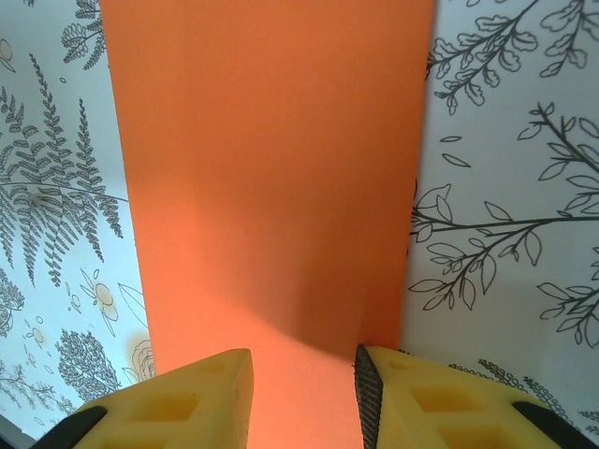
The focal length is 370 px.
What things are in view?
An orange sheet, a white surface with plant drawings, and two yellow gripper fingers
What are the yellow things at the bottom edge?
Gripper fingers
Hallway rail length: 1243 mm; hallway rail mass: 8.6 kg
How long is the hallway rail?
The hallway rail is 1243 mm long.
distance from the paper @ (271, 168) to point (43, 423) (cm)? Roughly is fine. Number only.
26
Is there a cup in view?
No
